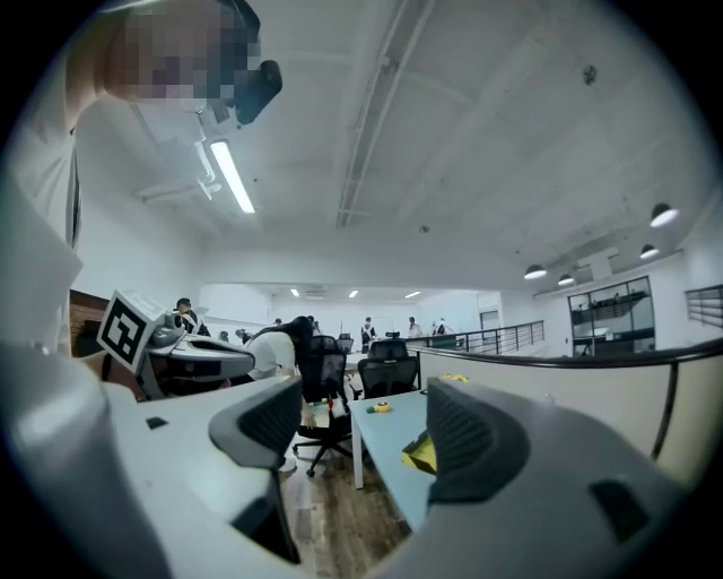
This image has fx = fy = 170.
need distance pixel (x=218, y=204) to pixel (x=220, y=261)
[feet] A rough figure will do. 4
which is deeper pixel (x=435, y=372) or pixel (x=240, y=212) pixel (x=240, y=212)
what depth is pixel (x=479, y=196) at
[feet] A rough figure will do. 9
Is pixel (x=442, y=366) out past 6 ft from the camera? no
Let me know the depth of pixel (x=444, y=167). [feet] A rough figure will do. 7
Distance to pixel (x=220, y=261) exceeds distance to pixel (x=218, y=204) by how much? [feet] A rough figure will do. 2
